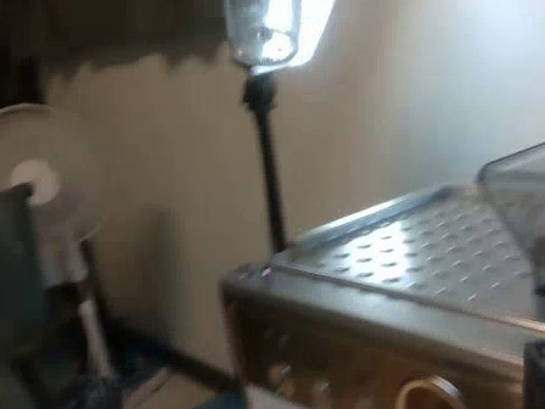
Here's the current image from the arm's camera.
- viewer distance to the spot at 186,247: 2.32 metres
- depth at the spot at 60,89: 2.63 metres
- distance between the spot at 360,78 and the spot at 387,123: 0.11 metres
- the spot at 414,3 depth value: 1.40 metres
